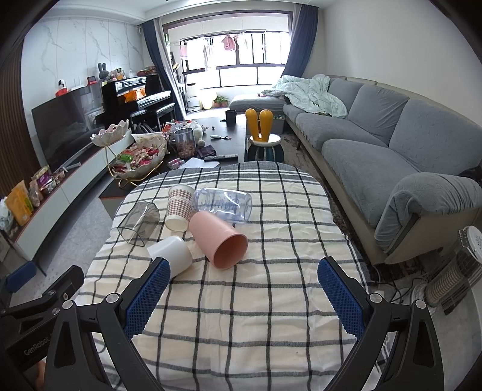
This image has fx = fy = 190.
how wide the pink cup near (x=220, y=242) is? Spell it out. six centimetres
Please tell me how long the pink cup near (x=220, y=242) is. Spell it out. twelve centimetres
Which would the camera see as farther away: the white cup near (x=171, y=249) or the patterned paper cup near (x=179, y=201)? the patterned paper cup
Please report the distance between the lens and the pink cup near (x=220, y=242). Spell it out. twenty-eight centimetres
